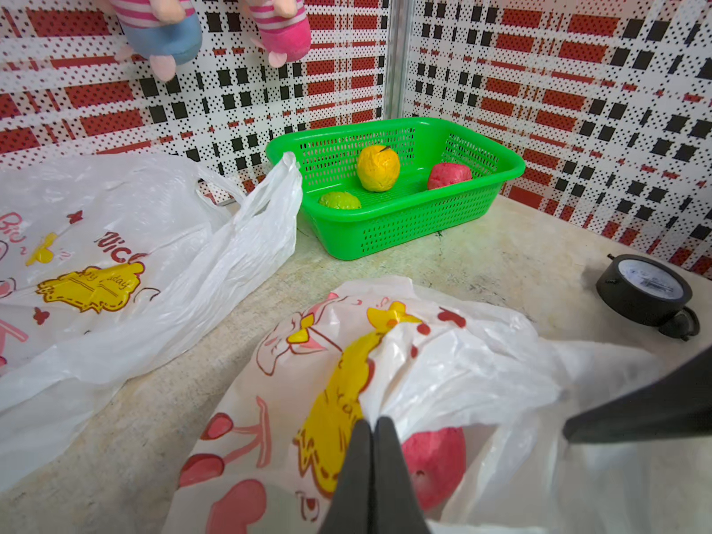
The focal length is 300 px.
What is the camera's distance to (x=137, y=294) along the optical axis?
1.069 ft

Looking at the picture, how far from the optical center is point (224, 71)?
0.49 meters

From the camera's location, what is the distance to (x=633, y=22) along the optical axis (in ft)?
1.37

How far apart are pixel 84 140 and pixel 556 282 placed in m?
0.67

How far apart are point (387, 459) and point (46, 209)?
0.42m

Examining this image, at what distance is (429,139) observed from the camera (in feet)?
2.01

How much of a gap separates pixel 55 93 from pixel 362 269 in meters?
0.42

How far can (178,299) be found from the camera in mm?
268

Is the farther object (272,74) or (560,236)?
(272,74)

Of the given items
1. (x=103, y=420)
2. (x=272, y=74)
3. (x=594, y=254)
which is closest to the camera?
(x=103, y=420)

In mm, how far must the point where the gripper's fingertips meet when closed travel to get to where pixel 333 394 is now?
17

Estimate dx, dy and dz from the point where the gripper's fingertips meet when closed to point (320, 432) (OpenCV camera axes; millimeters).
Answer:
(-16, 2, 6)

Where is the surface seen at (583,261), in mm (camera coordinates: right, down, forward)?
(351, -8, 443)

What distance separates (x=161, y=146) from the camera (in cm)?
47.7

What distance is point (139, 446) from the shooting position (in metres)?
0.26

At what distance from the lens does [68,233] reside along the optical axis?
0.32 metres

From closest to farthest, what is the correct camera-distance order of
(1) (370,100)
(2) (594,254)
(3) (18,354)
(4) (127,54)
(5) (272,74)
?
1. (3) (18,354)
2. (4) (127,54)
3. (2) (594,254)
4. (5) (272,74)
5. (1) (370,100)

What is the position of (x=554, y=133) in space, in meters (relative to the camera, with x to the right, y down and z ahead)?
(0.378, -0.238, 0.548)

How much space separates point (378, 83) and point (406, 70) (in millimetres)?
74

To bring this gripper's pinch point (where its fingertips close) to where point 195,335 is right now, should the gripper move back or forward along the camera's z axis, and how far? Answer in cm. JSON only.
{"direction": "forward", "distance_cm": 19.4}

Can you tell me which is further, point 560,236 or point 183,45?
point 560,236

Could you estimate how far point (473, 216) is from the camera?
494 millimetres

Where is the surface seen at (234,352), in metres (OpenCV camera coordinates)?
(-0.126, 0.084, 0.322)

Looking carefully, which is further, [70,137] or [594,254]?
[594,254]

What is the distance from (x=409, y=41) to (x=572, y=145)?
0.41 metres

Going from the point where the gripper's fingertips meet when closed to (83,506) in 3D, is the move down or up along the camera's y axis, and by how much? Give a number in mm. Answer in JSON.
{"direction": "down", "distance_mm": 113}

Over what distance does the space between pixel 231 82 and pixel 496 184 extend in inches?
17.96
